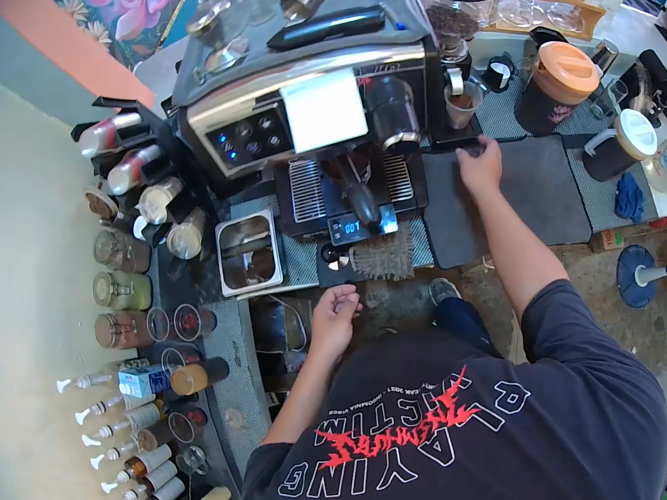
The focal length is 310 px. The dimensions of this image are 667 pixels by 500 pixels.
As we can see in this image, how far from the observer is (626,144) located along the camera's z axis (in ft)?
1.36

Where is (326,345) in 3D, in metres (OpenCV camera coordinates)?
(-0.016, 0.166, 0.517)

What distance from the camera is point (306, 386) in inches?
19.23

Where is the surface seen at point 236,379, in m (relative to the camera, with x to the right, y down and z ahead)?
(-0.276, 0.346, 0.757)

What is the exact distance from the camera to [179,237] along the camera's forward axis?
0.70 meters

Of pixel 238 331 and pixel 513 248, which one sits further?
pixel 238 331

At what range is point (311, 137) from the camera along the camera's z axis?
29.7 centimetres

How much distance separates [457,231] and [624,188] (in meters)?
0.53

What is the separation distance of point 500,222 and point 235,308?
2.222ft

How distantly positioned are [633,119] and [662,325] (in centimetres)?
178.3

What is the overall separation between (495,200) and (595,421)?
44.4 centimetres

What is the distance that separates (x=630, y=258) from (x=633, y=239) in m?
0.13

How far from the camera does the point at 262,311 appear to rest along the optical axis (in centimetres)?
132.3

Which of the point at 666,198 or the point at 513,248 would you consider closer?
the point at 513,248

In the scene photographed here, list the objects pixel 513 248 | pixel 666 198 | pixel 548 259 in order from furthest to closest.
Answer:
pixel 666 198
pixel 513 248
pixel 548 259

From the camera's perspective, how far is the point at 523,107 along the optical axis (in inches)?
25.28

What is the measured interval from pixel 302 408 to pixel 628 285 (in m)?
1.92

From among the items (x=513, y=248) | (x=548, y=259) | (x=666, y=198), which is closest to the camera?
(x=548, y=259)

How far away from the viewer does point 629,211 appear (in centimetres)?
53.1

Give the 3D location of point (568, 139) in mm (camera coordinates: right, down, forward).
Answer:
(639, -323, 631)

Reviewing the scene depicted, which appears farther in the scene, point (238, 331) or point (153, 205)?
point (238, 331)

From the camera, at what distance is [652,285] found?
1.11 meters

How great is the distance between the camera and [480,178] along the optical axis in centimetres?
53.3
